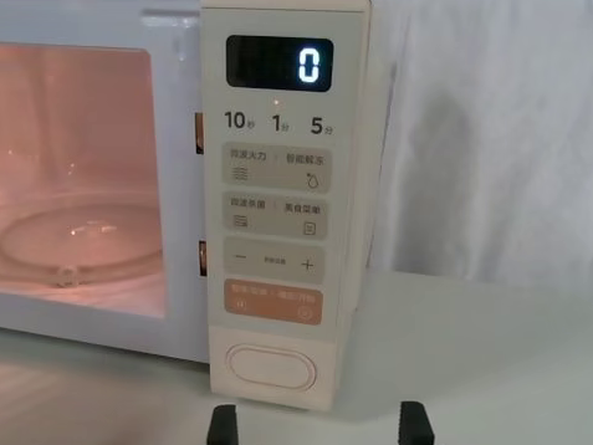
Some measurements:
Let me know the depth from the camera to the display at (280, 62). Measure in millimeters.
234 millimeters from the camera.
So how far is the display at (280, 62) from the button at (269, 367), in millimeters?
177 millimeters
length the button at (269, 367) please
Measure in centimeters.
Best guess, 5.8 centimeters.
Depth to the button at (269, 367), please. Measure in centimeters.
Looks like 30.5 centimeters.
